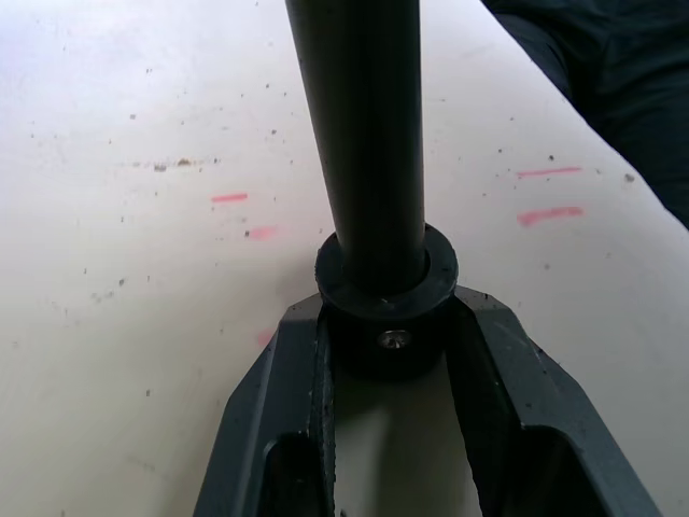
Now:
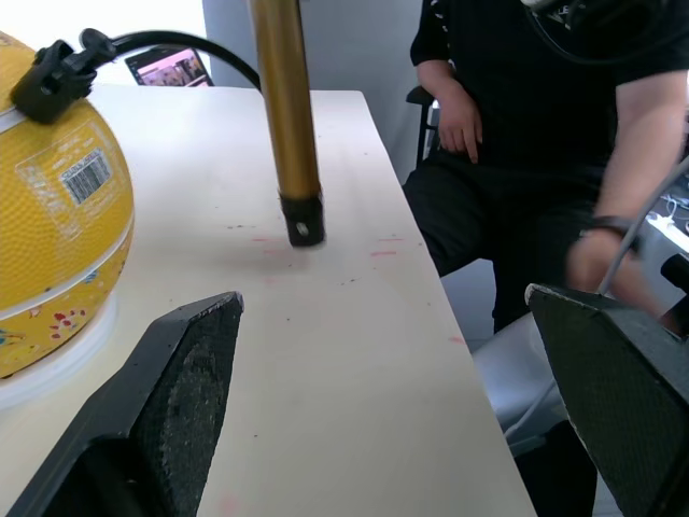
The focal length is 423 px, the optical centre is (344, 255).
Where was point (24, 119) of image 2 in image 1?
out of view
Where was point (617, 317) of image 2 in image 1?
on the gripper
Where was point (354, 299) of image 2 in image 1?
hidden
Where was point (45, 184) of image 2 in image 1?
out of view
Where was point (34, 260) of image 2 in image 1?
out of view
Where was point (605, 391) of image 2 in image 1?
on the gripper
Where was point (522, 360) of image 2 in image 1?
out of view
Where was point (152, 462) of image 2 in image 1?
on the gripper
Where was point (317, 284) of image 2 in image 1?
hidden
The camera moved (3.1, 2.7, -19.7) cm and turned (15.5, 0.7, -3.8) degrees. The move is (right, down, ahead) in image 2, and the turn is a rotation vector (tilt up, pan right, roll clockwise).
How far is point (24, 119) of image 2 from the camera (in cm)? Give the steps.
Same point in image 1: out of view, so can't triangulate
Depth: about 15.9 cm
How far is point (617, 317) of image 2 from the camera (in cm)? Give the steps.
Same point in image 1: it moves with the camera, so can't triangulate
Depth: about 7.3 cm
